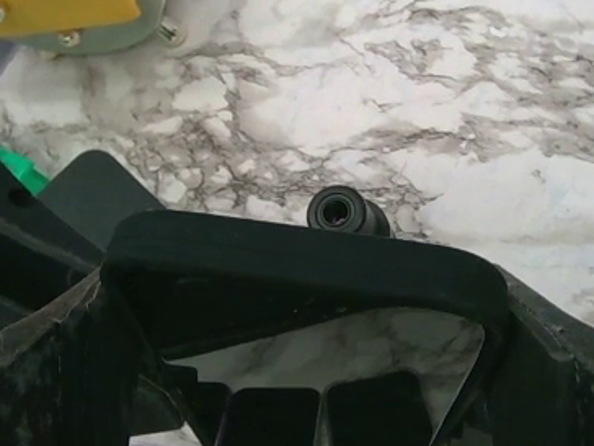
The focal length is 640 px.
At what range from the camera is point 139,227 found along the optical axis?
0.111 metres

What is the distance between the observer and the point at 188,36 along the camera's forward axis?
63.2 centimetres

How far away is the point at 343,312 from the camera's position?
0.371 feet

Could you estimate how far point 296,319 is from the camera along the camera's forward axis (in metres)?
0.117

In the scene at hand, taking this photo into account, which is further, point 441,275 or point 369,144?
point 369,144

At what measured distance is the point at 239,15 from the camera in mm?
621

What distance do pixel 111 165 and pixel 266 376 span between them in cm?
31.6

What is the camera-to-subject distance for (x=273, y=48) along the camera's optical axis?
1.925 ft

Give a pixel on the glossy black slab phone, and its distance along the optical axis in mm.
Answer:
(381, 428), 154 mm

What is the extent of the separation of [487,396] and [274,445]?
0.064 m

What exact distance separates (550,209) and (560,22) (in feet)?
0.545

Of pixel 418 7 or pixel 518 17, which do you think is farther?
pixel 418 7

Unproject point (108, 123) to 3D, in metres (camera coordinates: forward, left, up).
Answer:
(0.619, 0.179, 0.096)

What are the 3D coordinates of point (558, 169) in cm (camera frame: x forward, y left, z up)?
(44.4, -18.7, 3.8)

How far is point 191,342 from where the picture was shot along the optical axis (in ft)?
0.427

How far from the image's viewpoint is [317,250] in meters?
0.110

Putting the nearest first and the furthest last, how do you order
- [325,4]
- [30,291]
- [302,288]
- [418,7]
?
1. [302,288]
2. [30,291]
3. [418,7]
4. [325,4]

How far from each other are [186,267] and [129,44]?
56.1 centimetres
